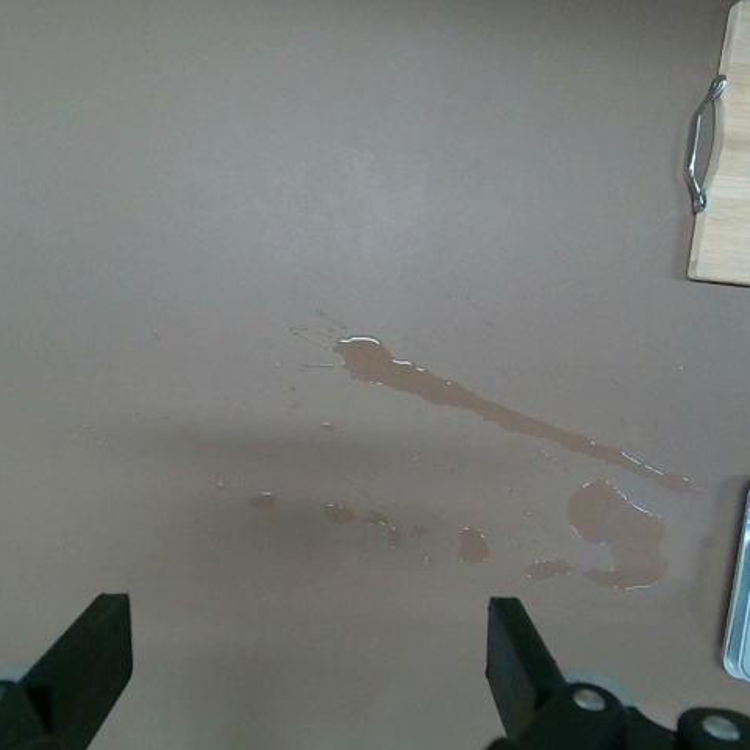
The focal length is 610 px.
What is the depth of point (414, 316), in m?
0.560
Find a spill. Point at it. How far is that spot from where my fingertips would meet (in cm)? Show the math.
Where the fingertips would meet: pixel (312, 610), depth ≈ 16.4 cm
Spill: pixel (603, 516), depth ≈ 58.6 cm
Ahead = object depth − fingertip depth = 58.6 − 16.4 = 42.2 cm
Right of the fingertips ≈ 25.7 cm
Down from the fingertips ≈ 6.9 cm
Straight-line distance = √(ahead² + right² + down²) = √(42.2² + 25.7² + 6.9²) = 49.9 cm
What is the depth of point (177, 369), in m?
0.565
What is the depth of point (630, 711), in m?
0.105
